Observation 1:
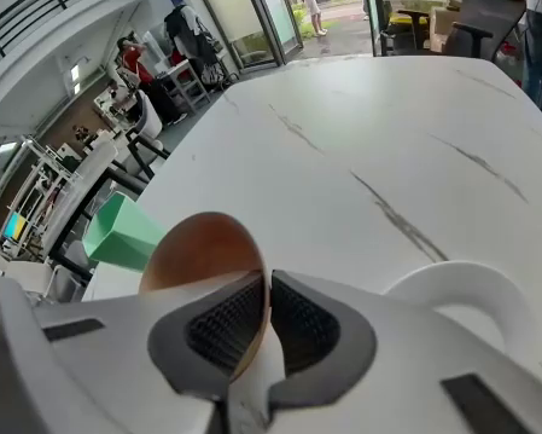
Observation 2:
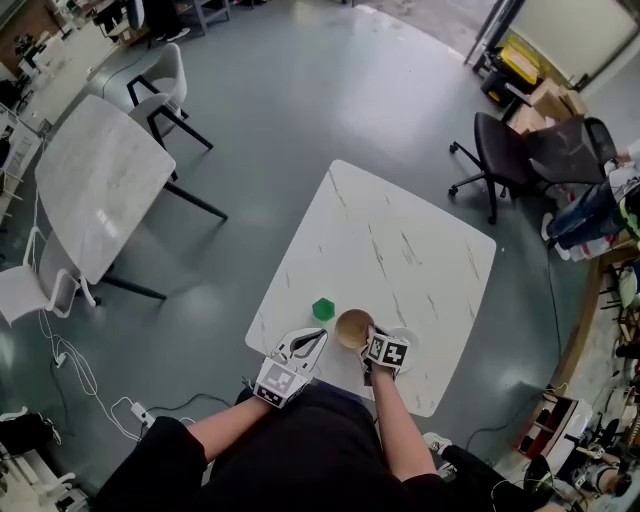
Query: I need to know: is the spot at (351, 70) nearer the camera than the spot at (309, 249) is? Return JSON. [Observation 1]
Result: {"value": false}
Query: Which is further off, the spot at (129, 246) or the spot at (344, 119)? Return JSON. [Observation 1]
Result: {"value": "spot at (344, 119)"}
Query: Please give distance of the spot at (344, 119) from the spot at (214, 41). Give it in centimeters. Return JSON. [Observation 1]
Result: {"value_cm": 318.8}
